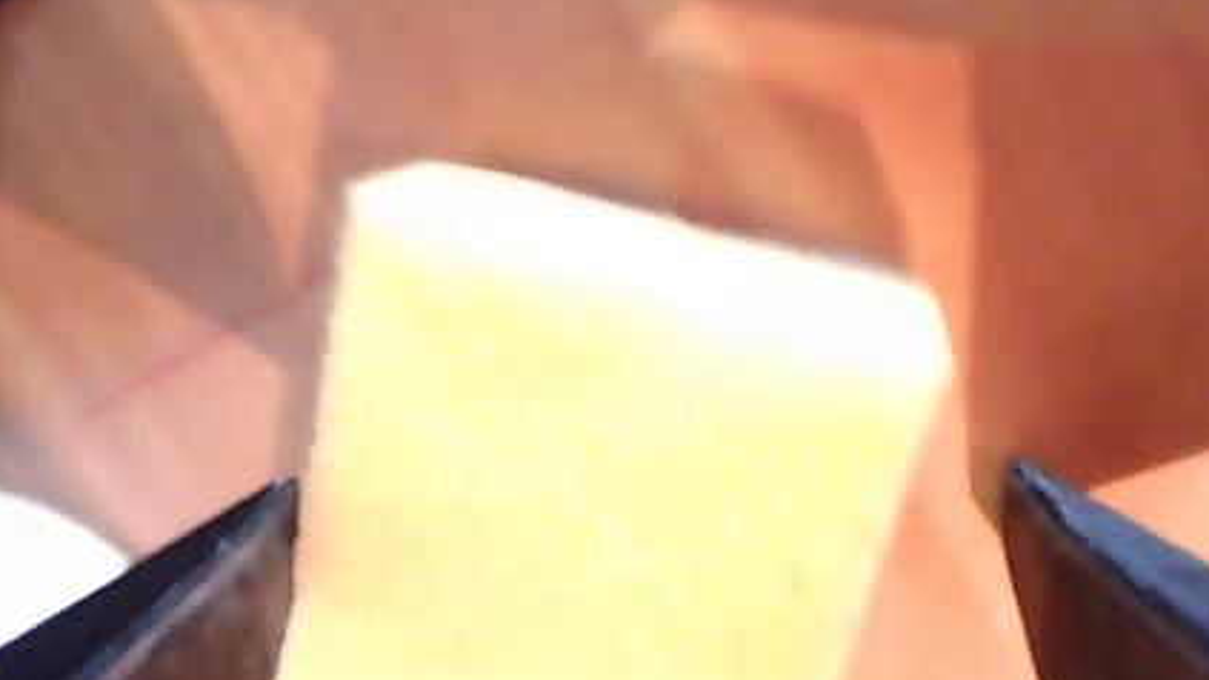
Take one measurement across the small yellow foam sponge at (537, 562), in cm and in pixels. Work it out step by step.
Real size ≈ 5.4 cm
Edges: (304, 525), (857, 615)
Apparent size = √((857 - 304)² + (615 - 525)²) = 560 px
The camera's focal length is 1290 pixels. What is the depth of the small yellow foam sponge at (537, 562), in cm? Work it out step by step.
Distance from the camera = focal length × real size / apparent size = 1290 × 5.4 / 560 = 12.4 cm
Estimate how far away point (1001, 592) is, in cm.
13.7
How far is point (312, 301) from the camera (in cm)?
14.7
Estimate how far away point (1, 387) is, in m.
0.16
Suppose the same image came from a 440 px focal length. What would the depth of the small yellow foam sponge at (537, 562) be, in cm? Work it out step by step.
Distance from the camera = focal length × real size / apparent size = 440 × 5.4 / 560 = 4.2 cm
